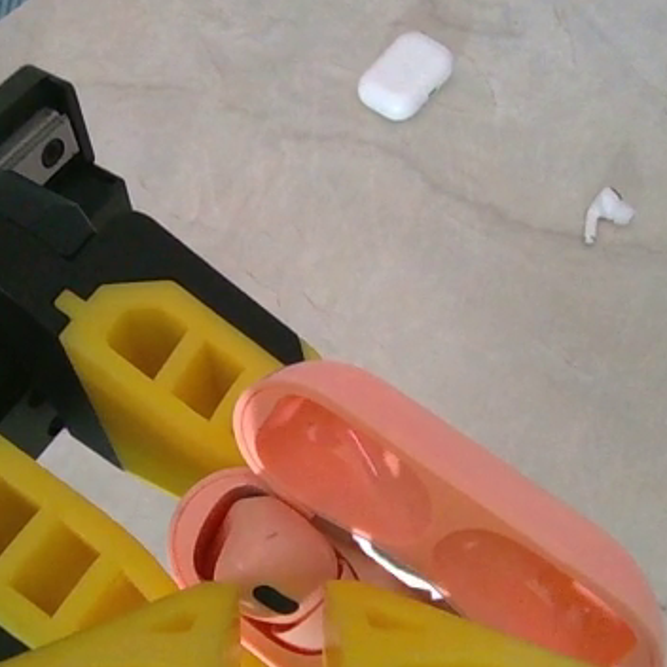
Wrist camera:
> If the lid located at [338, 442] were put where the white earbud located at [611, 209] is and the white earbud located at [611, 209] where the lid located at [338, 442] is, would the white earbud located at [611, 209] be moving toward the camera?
yes
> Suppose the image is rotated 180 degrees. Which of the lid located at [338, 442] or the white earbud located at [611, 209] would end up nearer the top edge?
the lid
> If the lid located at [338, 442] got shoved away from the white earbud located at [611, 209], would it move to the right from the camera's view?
no
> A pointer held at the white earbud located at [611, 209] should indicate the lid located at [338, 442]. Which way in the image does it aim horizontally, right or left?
left
